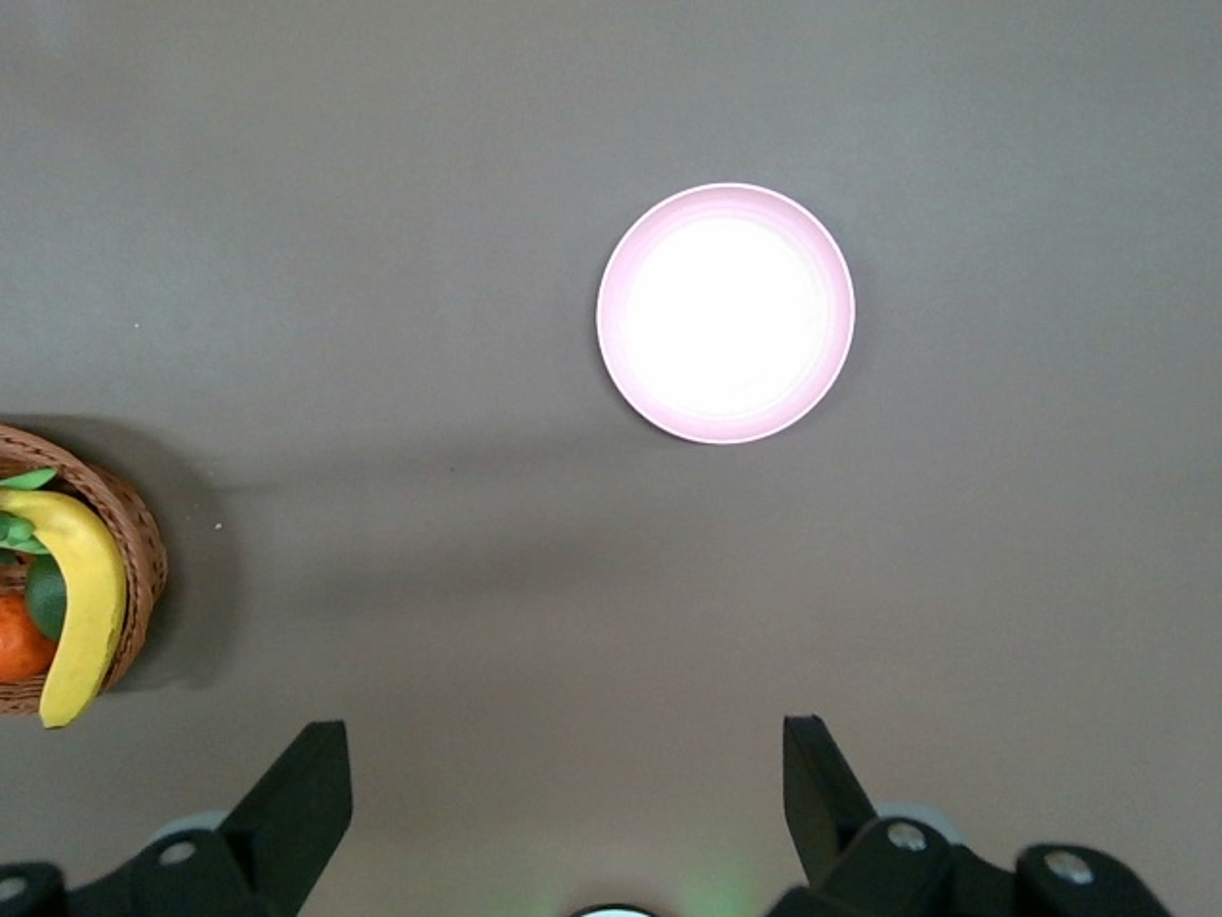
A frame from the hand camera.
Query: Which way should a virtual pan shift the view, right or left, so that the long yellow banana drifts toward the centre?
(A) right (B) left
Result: B
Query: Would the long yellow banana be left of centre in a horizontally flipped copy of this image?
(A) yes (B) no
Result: B
